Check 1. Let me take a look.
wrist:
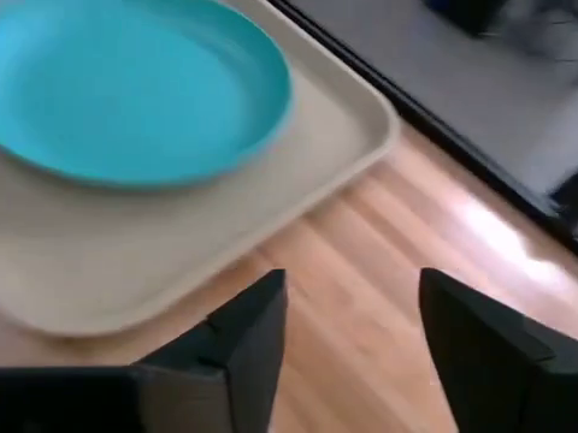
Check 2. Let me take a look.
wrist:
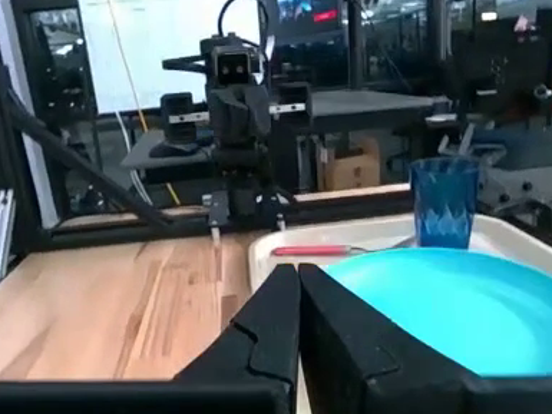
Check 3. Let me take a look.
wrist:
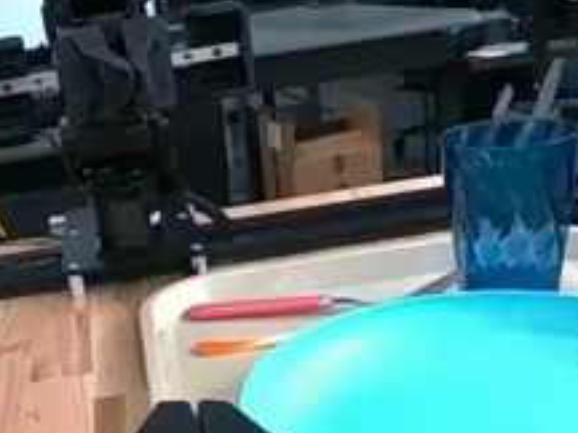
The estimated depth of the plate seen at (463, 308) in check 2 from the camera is 467 mm.
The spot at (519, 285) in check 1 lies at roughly 329 mm from the camera.
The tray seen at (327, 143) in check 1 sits 375 mm from the camera.
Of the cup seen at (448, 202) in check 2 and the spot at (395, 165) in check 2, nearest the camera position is the cup seen at (448, 202) in check 2.
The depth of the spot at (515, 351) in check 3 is 519 mm.
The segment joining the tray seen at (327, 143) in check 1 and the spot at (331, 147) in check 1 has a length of 6 mm.
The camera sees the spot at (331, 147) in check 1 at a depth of 373 mm.
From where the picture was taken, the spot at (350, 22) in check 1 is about 2218 mm away.
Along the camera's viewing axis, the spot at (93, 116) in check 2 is 3165 mm out.
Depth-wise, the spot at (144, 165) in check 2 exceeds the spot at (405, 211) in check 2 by 294 mm.
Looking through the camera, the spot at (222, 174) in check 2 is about 751 mm away.
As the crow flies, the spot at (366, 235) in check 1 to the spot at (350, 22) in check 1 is 2227 mm.
